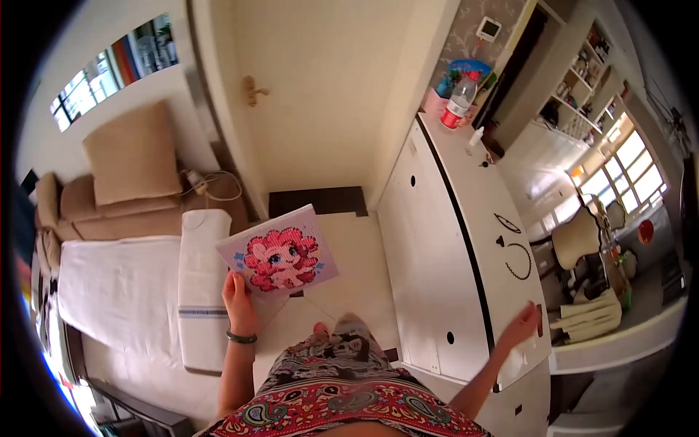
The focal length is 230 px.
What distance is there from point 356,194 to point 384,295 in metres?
0.864

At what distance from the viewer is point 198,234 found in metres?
0.863

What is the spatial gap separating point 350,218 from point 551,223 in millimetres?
4331

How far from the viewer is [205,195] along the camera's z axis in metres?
0.923

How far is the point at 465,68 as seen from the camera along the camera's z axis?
72.2cm

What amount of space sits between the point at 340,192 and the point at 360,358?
1.437 metres

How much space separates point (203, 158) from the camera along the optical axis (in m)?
0.934

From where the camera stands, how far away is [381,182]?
58.98 inches

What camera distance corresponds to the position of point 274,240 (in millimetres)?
378

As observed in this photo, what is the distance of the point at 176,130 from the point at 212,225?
49.0 cm

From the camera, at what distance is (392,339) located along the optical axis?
4.610 feet

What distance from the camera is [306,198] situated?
74.30 inches

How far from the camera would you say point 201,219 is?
89.2 cm

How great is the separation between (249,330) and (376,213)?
143.6 cm

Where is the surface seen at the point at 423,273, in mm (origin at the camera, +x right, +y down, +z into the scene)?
(315, 294, 995)

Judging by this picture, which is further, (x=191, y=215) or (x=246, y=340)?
(x=191, y=215)

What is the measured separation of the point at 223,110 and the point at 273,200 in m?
1.079

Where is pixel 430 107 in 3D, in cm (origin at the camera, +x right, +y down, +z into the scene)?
(34.5, -48.2, 93.2)

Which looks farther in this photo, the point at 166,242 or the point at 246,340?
the point at 166,242

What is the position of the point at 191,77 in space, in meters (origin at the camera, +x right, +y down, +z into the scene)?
(-0.657, -0.527, 0.591)
